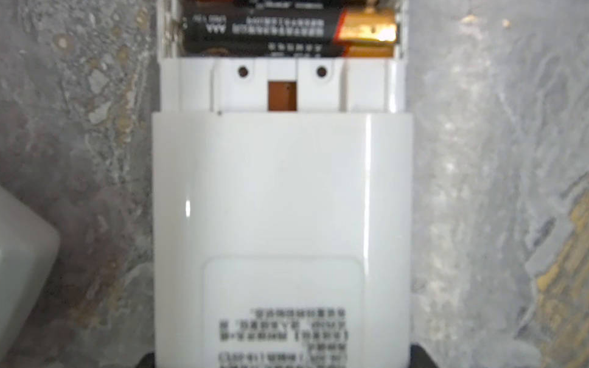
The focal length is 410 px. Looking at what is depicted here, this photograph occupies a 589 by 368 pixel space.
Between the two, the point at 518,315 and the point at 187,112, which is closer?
the point at 187,112

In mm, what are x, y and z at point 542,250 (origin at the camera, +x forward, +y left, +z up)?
(99, -57, -14)

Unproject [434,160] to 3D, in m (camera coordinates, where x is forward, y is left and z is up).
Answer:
(0.096, -0.032, 0.005)

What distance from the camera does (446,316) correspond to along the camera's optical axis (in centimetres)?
10.1

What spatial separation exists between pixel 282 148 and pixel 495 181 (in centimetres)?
5.2

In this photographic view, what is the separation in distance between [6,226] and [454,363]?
0.333ft

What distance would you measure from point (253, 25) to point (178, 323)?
0.059 meters

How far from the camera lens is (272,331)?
0.280ft

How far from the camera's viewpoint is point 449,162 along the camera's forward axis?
0.316ft

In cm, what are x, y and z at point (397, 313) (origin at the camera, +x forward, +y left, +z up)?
(8.8, -2.1, -2.4)

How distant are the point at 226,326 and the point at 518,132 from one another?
0.076 meters

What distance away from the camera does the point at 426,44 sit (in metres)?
0.093

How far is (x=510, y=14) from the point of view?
0.092m

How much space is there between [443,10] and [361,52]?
2.5 centimetres

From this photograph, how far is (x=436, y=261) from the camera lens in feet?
0.327

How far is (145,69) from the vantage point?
9.4 cm

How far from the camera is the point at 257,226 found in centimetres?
8.3

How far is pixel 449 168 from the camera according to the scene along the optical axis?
0.097 metres

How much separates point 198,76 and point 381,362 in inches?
2.61
